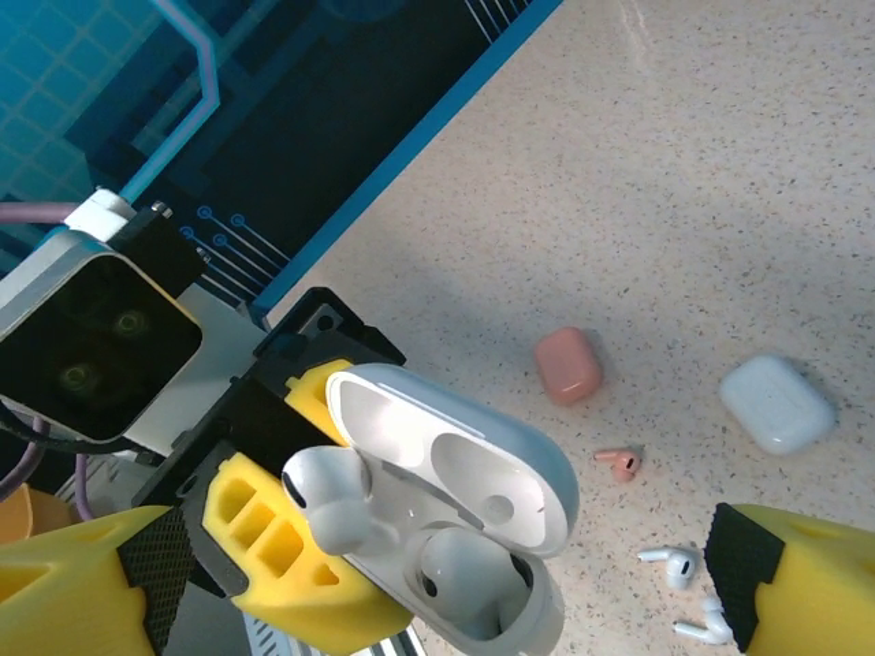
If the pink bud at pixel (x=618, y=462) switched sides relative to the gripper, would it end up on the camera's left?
yes
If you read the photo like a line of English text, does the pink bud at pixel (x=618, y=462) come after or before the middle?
after
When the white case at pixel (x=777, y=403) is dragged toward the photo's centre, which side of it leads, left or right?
left
